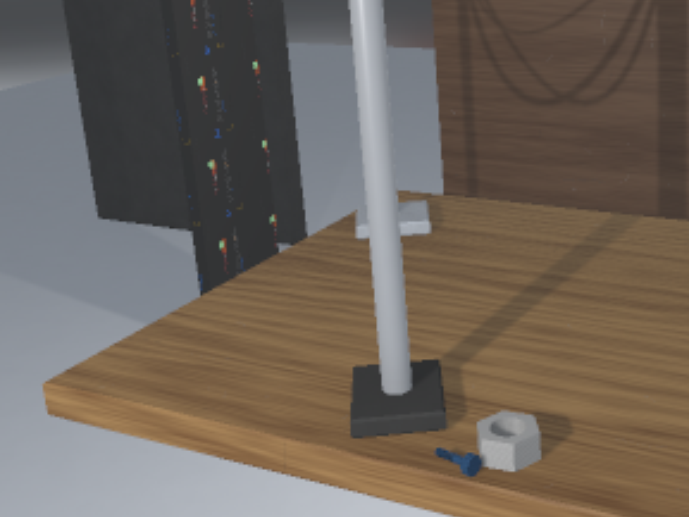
Between point 292,94 and the nut located at 509,441, which is nearer the lens?
Answer: nut located at 509,441
Find the distance between point 263,310 and the camera. (in cm) A rough figure will do. Digits only.
Answer: 98
What's the distance from my viewpoint to point 580,456? (in cm) A rough figure will do. Digits only.
Answer: 70
